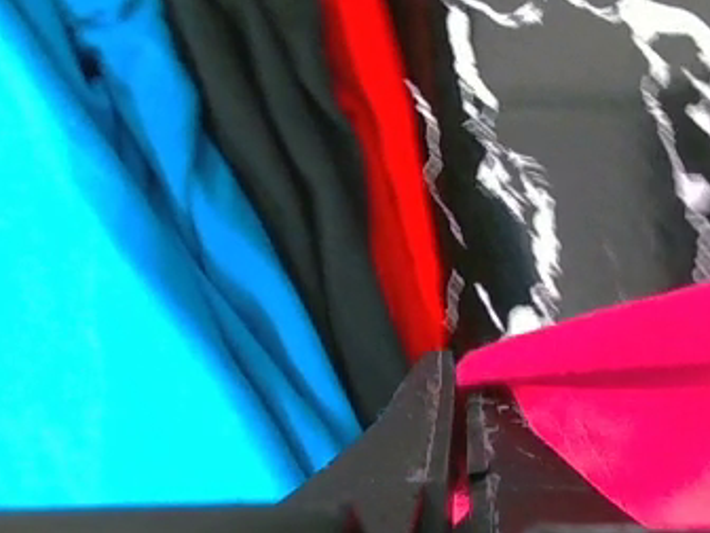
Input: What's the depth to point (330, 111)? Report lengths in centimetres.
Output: 20.6 cm
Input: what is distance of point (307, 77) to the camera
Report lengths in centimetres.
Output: 20.3 cm
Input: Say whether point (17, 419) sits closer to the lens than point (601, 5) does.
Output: no
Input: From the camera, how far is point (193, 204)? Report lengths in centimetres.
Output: 20.0 cm
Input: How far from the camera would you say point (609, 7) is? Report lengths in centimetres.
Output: 17.7 cm
